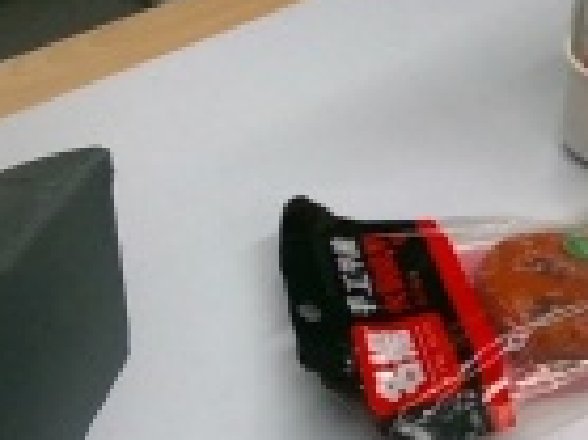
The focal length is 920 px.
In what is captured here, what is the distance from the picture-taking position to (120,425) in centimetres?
30.0

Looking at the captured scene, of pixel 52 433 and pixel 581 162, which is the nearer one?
pixel 52 433

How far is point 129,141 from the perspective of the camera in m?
0.42

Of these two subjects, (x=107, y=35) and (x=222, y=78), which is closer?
(x=222, y=78)

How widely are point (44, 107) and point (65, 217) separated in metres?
0.36

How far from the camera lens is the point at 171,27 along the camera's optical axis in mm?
528

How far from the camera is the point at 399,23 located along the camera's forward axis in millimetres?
507

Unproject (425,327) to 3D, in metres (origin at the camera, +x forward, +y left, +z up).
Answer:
(0.314, -0.046, -0.037)

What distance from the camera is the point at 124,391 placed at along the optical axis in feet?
1.02

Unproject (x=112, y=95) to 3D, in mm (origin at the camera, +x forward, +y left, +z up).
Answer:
(449, 84, 59)

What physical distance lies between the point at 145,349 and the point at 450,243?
118 millimetres

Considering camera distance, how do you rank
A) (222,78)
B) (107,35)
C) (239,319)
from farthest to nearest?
(107,35) > (222,78) > (239,319)

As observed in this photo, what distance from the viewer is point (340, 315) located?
0.32 metres

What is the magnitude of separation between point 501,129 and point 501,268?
12.0 cm

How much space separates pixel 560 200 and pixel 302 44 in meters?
0.17

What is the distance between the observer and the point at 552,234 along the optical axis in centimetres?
33.8

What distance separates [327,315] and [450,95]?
0.581ft

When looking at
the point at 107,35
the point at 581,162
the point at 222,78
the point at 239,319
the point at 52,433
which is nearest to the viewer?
the point at 52,433

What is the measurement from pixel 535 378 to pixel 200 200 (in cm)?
16.1

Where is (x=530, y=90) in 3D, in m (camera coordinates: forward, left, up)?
(0.454, -0.120, 0.065)

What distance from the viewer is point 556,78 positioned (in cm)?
46.4

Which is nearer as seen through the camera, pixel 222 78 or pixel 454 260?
pixel 454 260

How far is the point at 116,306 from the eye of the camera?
10.1 cm
